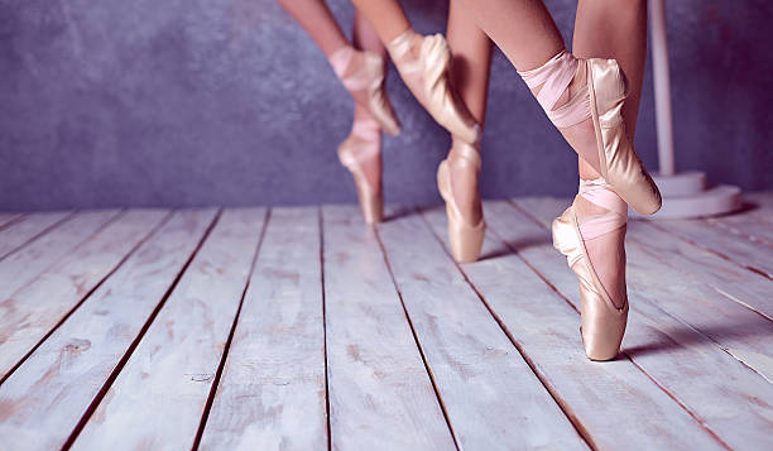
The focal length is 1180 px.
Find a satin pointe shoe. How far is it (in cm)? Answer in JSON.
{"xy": [579, 260], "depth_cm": 159.2}
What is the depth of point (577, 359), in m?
1.604
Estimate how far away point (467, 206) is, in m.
2.048
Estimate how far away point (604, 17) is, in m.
1.583
